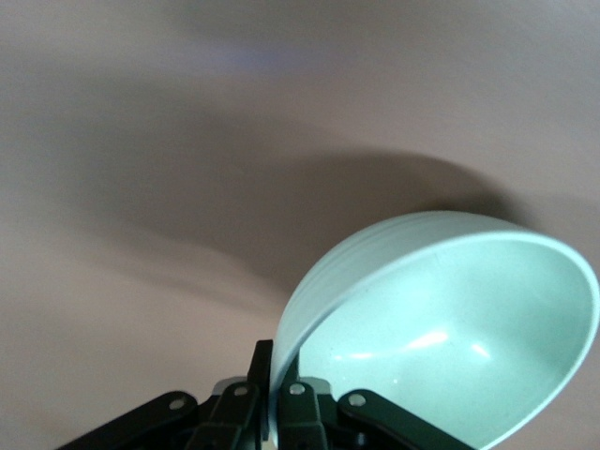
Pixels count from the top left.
* **depth at the point at 451,325 (mm):** 189
* **the green bowl at 450,320 camera depth (mm):** 188
